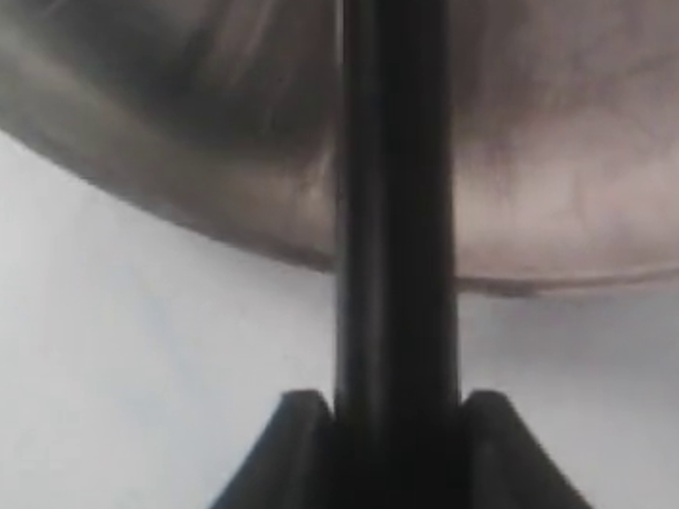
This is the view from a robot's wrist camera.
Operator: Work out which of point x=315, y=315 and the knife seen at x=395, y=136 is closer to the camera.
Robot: the knife seen at x=395, y=136
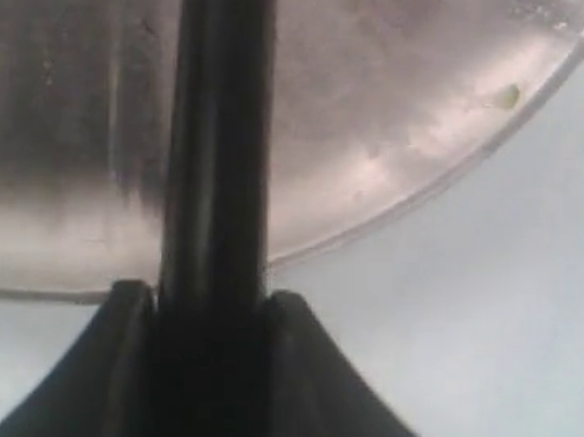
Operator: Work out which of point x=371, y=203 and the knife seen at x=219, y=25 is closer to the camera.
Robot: the knife seen at x=219, y=25
